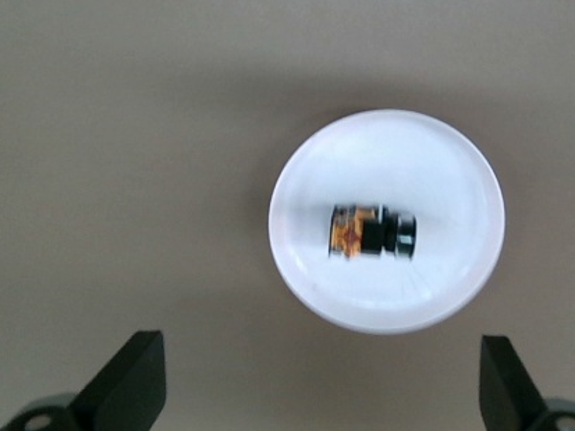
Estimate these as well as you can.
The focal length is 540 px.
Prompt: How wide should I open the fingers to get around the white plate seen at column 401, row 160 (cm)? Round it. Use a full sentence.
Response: The true width of the white plate seen at column 401, row 160 is 19 centimeters.

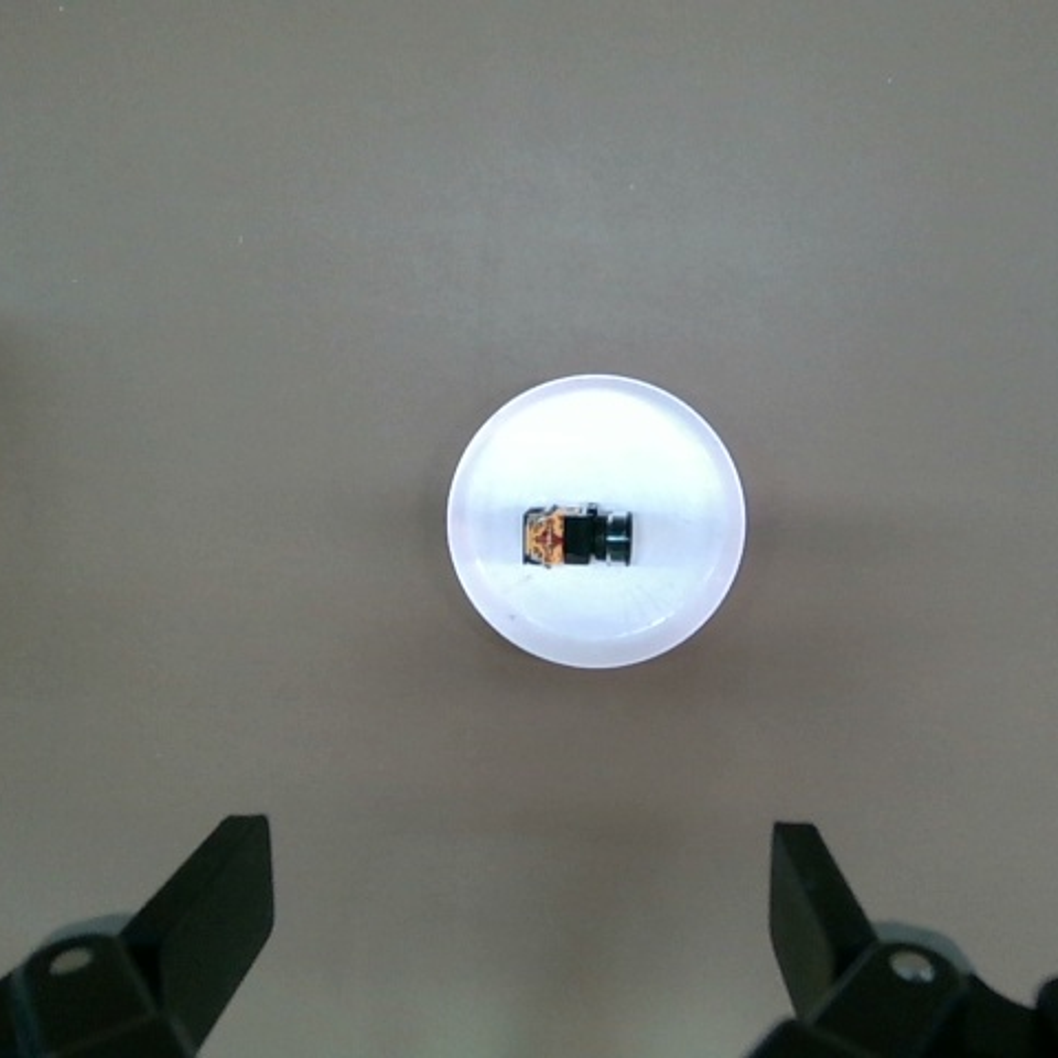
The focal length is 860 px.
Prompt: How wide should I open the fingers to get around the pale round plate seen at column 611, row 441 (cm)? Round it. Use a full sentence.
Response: The true width of the pale round plate seen at column 611, row 441 is 18 centimeters.

